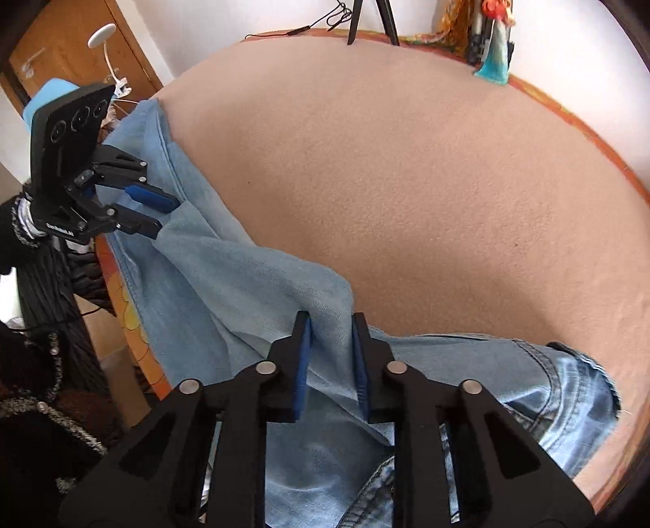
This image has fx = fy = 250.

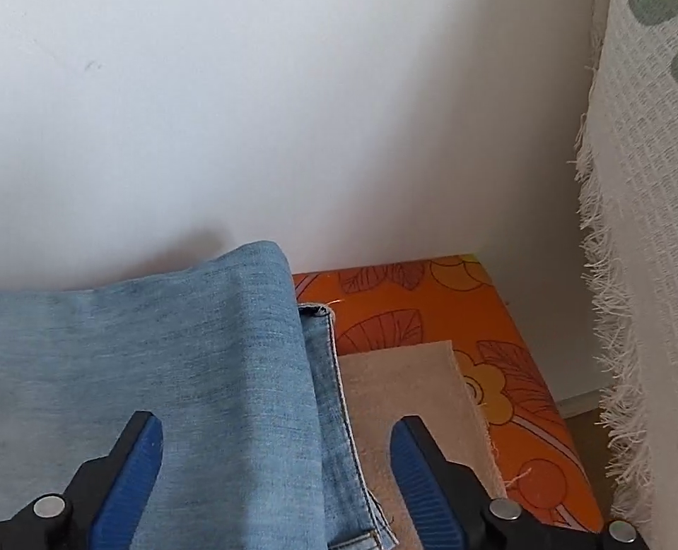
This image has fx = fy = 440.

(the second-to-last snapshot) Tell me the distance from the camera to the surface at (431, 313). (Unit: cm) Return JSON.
{"value_cm": 14.9}
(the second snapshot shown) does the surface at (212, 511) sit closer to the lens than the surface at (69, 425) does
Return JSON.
{"value": true}
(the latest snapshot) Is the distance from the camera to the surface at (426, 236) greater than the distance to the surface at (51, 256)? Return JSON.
{"value": true}
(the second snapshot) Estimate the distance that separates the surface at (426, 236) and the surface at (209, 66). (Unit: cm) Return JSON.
{"value_cm": 20.2}
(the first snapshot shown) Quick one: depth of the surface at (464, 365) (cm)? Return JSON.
{"value_cm": 11.0}
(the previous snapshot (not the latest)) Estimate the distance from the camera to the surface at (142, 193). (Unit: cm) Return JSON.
{"value_cm": 18.7}
